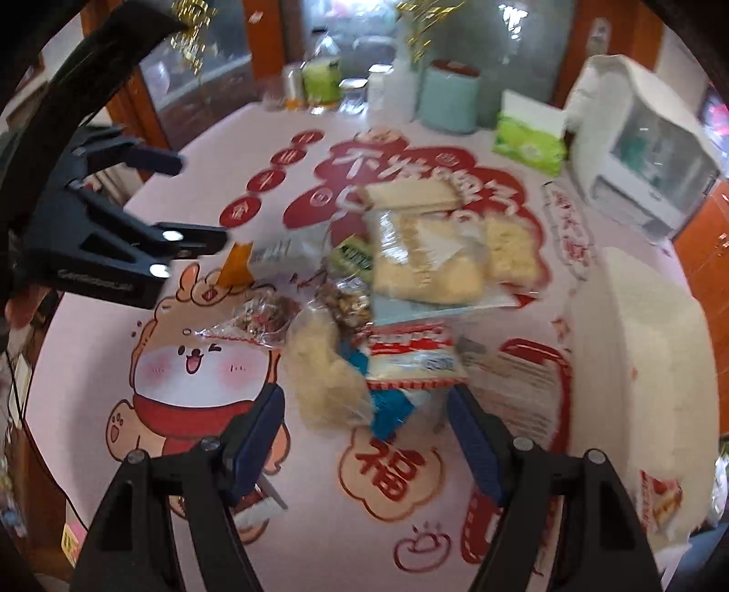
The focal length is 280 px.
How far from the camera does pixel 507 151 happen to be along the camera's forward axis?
0.38 meters

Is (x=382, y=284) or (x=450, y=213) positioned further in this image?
(x=450, y=213)

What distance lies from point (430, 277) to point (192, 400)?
23.0cm

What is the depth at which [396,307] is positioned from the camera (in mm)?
207

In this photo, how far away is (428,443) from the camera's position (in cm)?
19.2

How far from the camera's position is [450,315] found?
0.21m

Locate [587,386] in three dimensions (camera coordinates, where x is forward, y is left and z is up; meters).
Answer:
(0.180, -0.194, -0.064)

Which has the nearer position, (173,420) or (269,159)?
(173,420)

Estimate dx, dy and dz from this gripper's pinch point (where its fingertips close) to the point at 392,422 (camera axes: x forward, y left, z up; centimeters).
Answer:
(5.9, -1.8, -4.2)

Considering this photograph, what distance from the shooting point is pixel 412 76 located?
1.168 feet

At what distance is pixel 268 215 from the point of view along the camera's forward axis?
30.8cm

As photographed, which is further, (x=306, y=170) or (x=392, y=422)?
(x=306, y=170)

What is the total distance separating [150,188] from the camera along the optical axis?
1.199 feet

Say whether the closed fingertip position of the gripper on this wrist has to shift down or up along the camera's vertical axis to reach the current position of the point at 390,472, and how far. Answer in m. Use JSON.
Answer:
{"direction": "down", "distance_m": 0.083}

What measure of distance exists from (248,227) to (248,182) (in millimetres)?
100

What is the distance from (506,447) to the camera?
2.79 inches

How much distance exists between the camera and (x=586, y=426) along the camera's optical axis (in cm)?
16.4

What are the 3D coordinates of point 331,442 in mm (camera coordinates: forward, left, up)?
(196, 26, -99)

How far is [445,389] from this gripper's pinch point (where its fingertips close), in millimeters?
76

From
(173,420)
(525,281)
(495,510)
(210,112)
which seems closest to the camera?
(495,510)

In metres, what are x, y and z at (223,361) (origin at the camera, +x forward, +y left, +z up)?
(0.224, 0.126, -0.043)

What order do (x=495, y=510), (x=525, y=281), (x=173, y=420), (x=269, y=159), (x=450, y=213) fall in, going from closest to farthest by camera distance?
(x=495, y=510) → (x=173, y=420) → (x=525, y=281) → (x=450, y=213) → (x=269, y=159)

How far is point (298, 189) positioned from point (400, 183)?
13.1 centimetres

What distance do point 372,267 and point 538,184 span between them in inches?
13.60

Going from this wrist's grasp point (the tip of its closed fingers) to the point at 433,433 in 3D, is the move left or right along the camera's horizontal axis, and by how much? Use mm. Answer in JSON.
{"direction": "right", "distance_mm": 46}

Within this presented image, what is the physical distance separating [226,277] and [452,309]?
0.21 metres

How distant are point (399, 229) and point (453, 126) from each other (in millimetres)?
327
